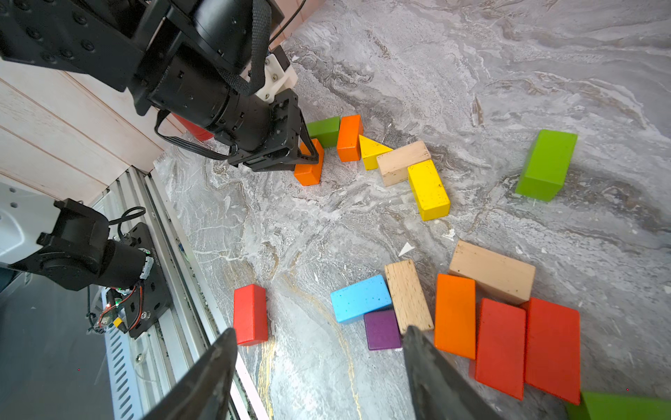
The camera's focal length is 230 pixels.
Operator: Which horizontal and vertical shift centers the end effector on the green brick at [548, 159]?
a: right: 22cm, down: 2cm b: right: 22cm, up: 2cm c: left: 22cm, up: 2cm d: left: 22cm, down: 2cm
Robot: b
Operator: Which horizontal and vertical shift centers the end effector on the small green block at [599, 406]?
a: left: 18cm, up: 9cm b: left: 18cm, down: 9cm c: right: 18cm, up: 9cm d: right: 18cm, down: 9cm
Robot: d
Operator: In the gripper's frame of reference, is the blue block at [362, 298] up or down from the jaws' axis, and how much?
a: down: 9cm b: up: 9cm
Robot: a
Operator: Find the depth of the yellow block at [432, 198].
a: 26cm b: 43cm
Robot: a
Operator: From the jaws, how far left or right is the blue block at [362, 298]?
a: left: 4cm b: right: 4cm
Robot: b
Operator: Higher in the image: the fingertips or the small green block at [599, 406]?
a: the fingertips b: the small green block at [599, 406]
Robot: a
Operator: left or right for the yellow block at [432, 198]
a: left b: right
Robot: b
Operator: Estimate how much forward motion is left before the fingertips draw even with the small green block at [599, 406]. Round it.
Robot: 2cm
